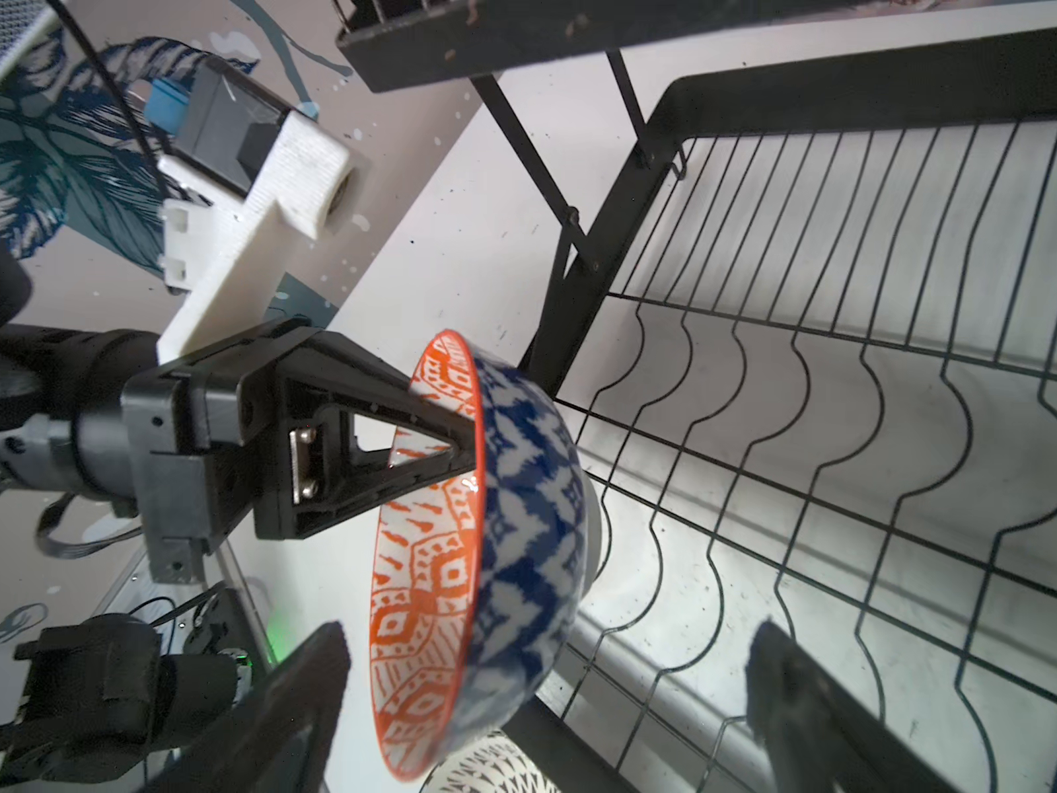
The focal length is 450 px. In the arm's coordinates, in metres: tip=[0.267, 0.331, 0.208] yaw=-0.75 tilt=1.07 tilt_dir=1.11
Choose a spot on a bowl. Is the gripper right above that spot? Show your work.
Bowl: pixel (519, 514)
Spot straight below the gripper: (702, 657)
Error right in the image ≈ -0.001 m
Error up in the image ≈ 0.025 m
Image right, in the arm's axes = (cos(yaw), sin(yaw)) = (cos(-0.75), sin(-0.75)) = (0.732, -0.682)
Image up, in the arm's axes = (-sin(yaw), cos(yaw)) = (0.682, 0.732)
Move = error right × image right + error up × image up = -0.001 × (0.732, -0.682) + 0.025 × (0.682, 0.732) = (0.016, 0.019) m
Goal = tip + move = (0.267, 0.331) + (0.016, 0.019) = (0.283, 0.350) m
Length of the move = √(0.016² + 0.019²) = 0.025 m
Lined up (within 0.02 m)? 0.025 ≥ 0.02, so no
